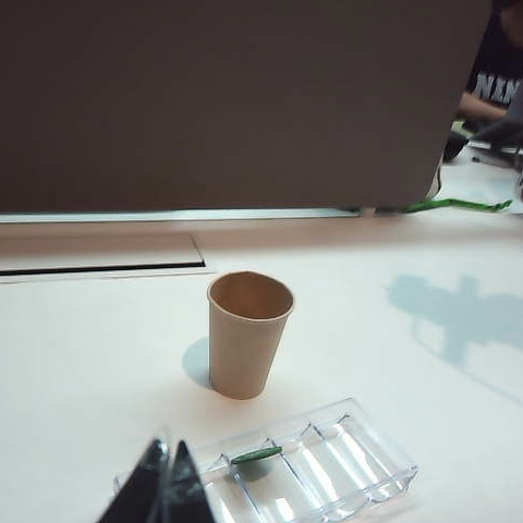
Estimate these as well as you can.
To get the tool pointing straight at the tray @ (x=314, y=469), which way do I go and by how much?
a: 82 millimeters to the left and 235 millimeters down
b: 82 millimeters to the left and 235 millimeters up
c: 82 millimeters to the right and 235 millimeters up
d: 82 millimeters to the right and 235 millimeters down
d

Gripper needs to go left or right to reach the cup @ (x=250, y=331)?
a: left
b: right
b

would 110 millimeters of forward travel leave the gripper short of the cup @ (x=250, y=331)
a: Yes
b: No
a

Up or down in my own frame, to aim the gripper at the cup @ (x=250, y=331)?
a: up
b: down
b

